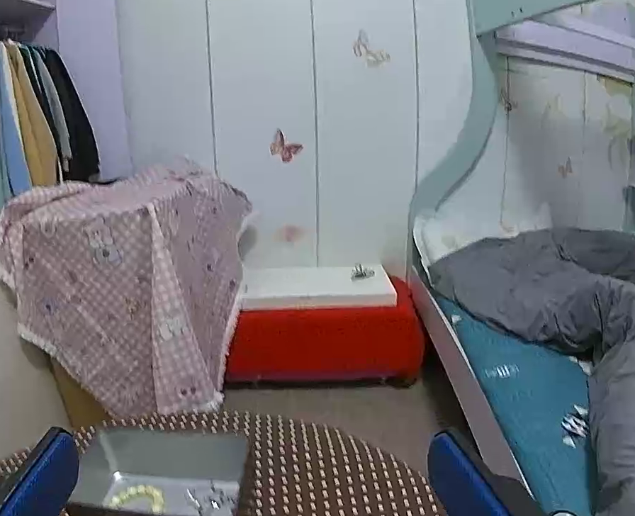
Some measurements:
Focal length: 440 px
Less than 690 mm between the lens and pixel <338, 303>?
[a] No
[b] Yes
[a] No
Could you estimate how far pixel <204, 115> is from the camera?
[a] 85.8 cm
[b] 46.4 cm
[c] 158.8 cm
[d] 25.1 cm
[c] 158.8 cm
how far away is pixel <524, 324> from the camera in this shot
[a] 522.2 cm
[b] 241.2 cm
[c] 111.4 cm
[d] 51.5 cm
[c] 111.4 cm
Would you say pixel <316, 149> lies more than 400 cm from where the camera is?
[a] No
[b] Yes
[a] No
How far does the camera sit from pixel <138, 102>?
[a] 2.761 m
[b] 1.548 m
[b] 1.548 m
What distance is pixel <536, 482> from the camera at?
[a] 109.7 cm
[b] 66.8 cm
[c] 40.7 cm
[b] 66.8 cm
